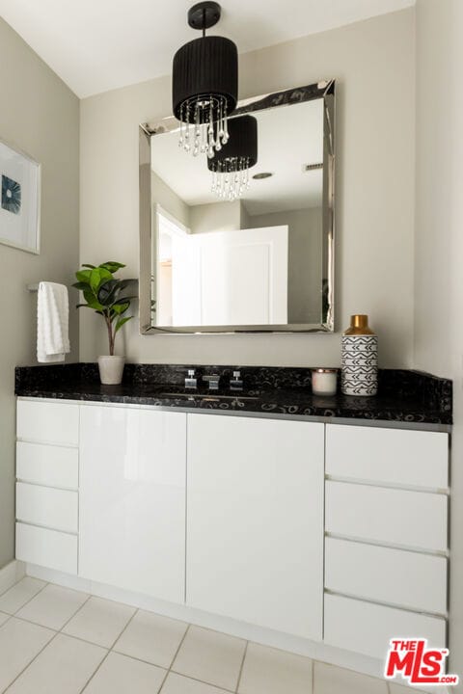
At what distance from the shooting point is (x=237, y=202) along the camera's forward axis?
168 cm

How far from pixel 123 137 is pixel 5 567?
2.18m

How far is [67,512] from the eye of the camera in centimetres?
148

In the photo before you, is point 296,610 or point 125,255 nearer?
point 296,610

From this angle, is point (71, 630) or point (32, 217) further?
point (32, 217)

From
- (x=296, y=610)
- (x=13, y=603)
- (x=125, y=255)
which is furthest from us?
(x=125, y=255)

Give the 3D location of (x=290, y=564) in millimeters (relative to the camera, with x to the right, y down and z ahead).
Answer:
(199, 731, 1176)

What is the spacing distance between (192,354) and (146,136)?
1169 mm

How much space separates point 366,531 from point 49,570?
4.60 feet

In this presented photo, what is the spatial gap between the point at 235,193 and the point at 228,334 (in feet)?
2.23

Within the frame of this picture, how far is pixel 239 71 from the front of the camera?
1708 millimetres

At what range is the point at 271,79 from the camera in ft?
5.46

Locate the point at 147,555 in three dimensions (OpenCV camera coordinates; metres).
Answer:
(-0.33, 0.81, 1.36)

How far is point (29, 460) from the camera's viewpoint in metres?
1.54

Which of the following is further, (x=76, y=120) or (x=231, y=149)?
(x=76, y=120)

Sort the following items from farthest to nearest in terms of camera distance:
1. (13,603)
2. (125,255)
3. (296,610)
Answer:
(125,255)
(13,603)
(296,610)

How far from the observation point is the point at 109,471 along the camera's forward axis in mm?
1407

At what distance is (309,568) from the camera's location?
3.79ft

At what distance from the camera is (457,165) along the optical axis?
3.36 ft

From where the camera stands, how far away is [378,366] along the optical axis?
1.53 meters

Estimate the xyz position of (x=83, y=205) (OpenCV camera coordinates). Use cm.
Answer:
(-84, -80, 199)

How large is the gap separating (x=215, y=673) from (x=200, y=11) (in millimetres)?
2496

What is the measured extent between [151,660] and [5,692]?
44 cm
